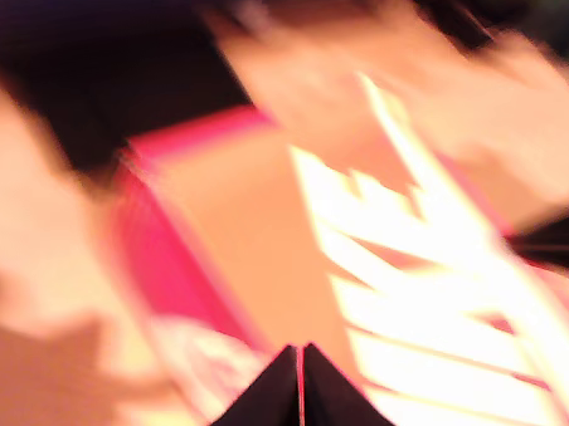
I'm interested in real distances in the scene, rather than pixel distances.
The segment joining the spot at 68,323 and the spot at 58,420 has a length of 63 mm.
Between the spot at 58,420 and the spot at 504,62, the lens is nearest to the spot at 58,420.
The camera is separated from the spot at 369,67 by 619 mm.
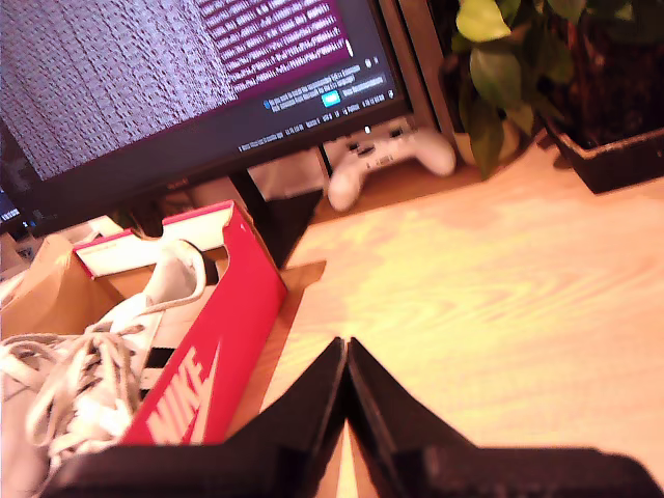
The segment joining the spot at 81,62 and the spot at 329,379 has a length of 531 mm.
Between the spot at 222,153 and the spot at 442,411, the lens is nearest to the spot at 442,411.
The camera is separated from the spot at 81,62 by 502 mm.
